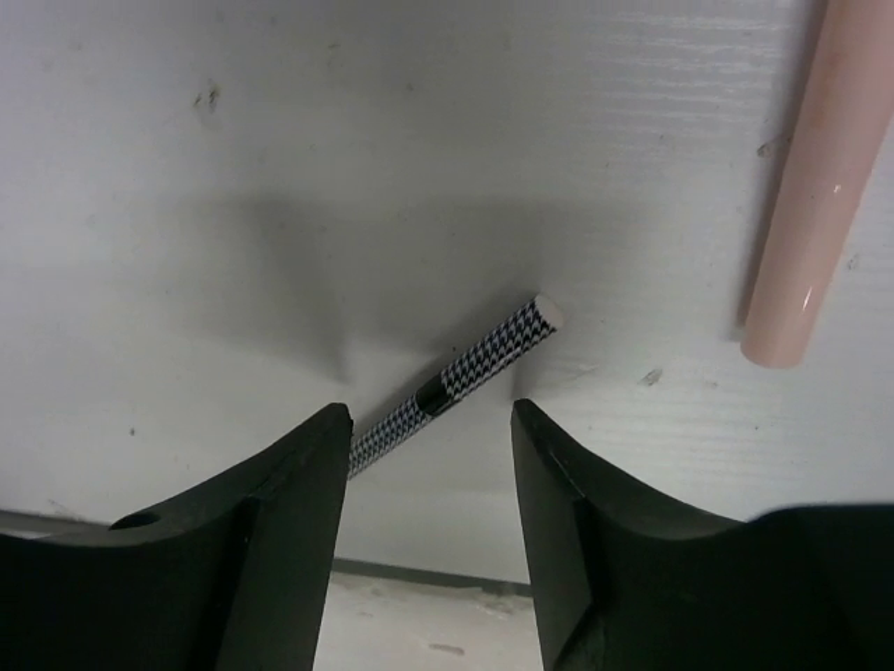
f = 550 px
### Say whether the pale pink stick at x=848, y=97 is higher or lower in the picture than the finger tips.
higher

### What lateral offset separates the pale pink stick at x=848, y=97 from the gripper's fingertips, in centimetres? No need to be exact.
7 cm right

